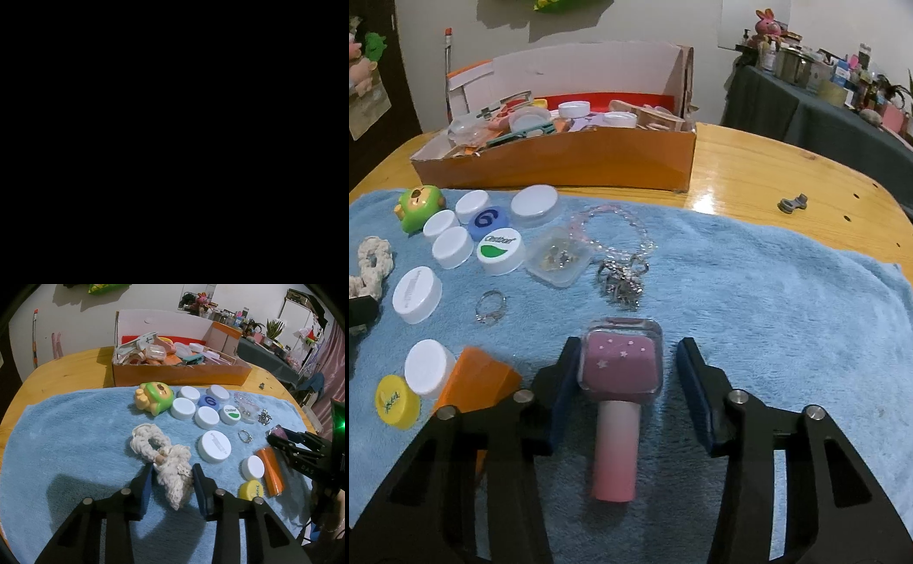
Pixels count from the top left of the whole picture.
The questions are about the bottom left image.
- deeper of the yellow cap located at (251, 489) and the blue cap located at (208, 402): blue cap
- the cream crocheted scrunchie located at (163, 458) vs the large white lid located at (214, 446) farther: large white lid
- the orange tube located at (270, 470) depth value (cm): 13
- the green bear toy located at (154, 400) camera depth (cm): 14
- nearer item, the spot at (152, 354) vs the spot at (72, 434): spot at (72, 434)
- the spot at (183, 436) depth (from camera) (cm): 15
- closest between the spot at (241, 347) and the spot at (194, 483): spot at (194, 483)
